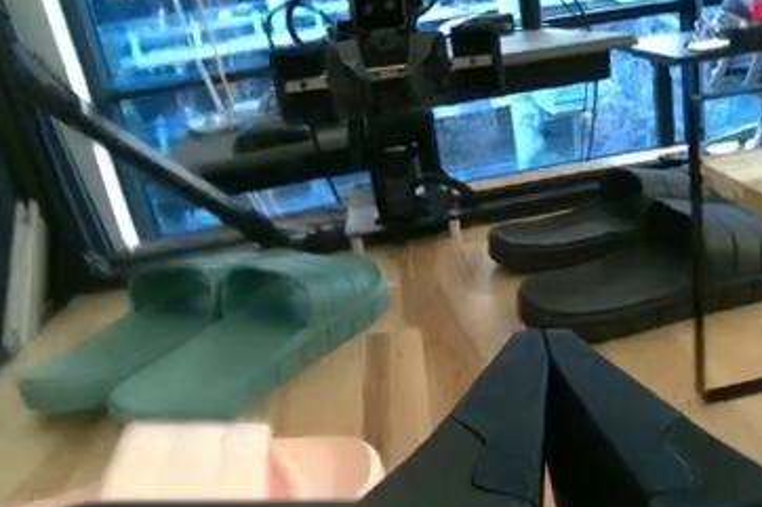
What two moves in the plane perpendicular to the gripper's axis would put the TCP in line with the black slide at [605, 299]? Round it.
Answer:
7 centimetres to the right; 15 centimetres down
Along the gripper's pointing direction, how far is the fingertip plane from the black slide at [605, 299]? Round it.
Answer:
35 centimetres
